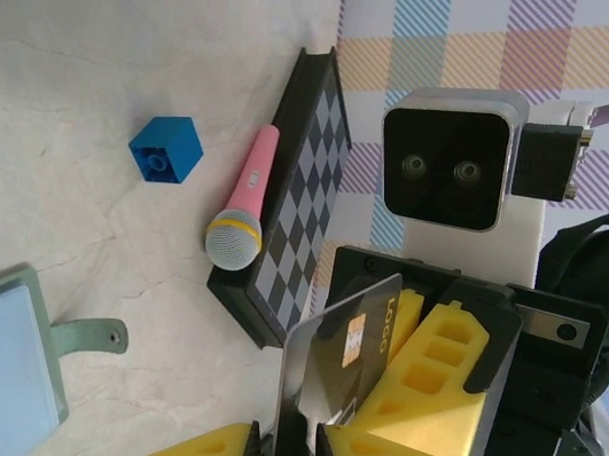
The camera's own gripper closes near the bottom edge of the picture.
Operator: Approach-axis distance from fingertips to the pink toy microphone @ <243, 204>, please. Reply in plain English.
Robot: Roughly 34.3 cm ahead of the tips.
Operator: Specify the displacement of the fingertips to the blue building block @ <166, 149>, resolved along the gripper's left-right, up-down and forward-back axes. Reply in plain English.
Robot: Roughly 7.9 cm left, 1.7 cm up and 24.1 cm forward.
Operator: Is the gripper to the left of the pink toy microphone @ <243, 204> in the image?
Robot: No
